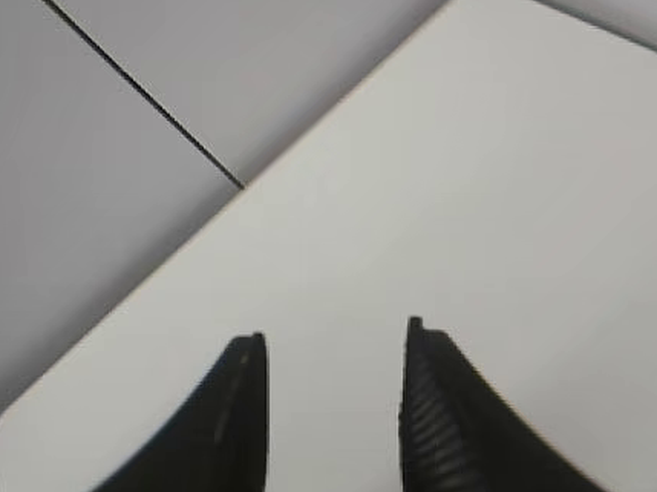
deeper object, the surface at 486,184 vs the surface at 642,195: surface at 486,184
more distant: the surface at 264,14 or the surface at 602,177: surface at 264,14
the surface at 642,296 camera range (mm): 448
depth at the surface at 340,37 (mm): 680
the surface at 498,463 z distance from camera (mm): 82
